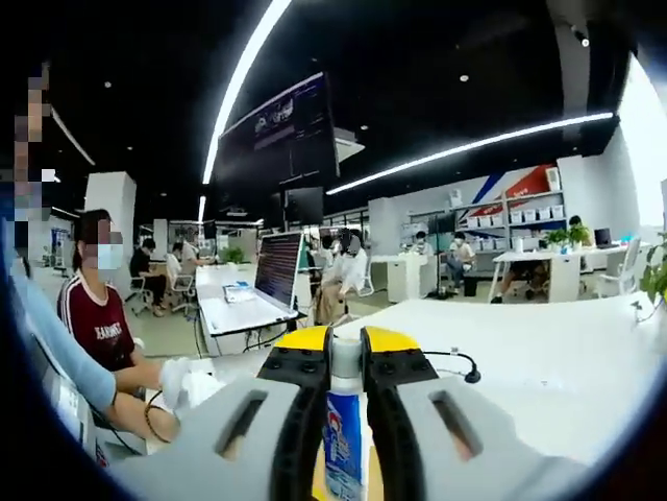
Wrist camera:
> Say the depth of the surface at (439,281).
approximately 3.587 m
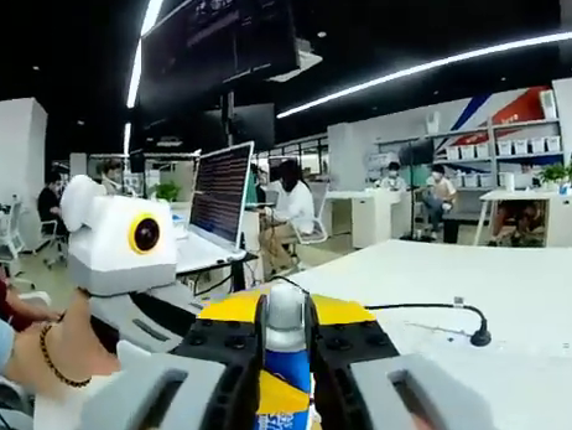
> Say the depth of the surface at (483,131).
approximately 3.744 m
